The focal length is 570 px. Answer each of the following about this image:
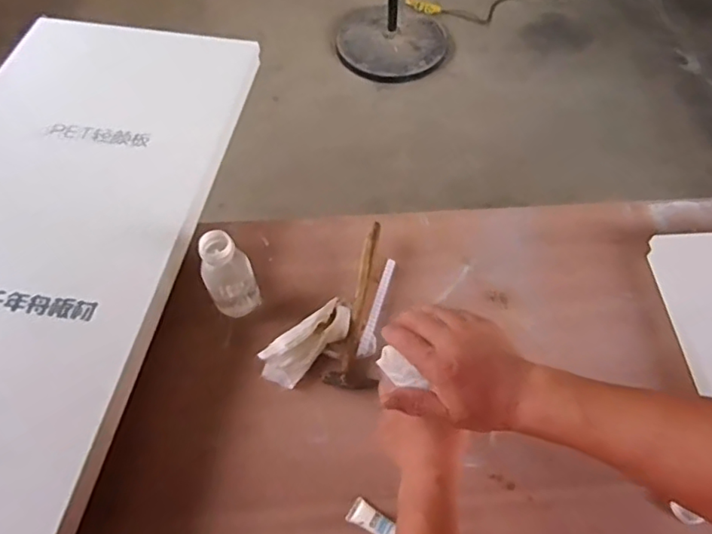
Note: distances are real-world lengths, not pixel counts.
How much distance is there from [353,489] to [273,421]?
13.2 cm

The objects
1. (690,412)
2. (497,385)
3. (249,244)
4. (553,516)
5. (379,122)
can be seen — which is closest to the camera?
(690,412)

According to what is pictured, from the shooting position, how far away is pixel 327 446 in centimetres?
72.2

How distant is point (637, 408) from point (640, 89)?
196.5 centimetres

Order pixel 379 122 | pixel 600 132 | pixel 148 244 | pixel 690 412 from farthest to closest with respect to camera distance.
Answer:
pixel 379 122, pixel 600 132, pixel 148 244, pixel 690 412

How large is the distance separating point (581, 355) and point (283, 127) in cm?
152.1

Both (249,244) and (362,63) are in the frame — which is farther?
(362,63)

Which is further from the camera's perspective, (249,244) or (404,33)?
(404,33)

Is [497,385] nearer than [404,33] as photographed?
Yes

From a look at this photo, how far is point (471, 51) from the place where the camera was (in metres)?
2.216

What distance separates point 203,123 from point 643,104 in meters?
1.714

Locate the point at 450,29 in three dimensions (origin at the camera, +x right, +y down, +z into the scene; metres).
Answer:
(0.393, -0.981, 2.283)

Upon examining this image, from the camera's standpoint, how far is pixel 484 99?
7.165 feet

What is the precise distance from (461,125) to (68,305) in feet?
5.653

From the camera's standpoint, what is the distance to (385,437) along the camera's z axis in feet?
1.968

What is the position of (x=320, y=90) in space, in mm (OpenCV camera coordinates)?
(-131, -666, 2124)

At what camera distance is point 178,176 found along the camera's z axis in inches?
32.42

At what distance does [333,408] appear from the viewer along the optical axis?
738 mm

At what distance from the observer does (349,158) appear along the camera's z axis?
2071 millimetres

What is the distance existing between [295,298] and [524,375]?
0.393m

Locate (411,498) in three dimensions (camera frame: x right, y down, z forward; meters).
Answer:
(0.050, 0.202, 0.503)

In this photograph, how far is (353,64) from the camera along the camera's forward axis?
2207mm

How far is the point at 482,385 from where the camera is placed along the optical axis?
1.642ft
